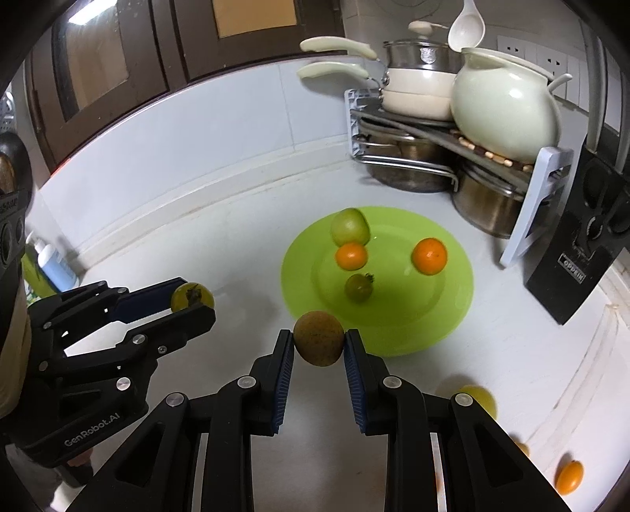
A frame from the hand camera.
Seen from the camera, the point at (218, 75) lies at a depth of 12.8 inches.
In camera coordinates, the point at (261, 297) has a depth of 11.0 inches.
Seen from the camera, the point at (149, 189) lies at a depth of 15.2 inches.
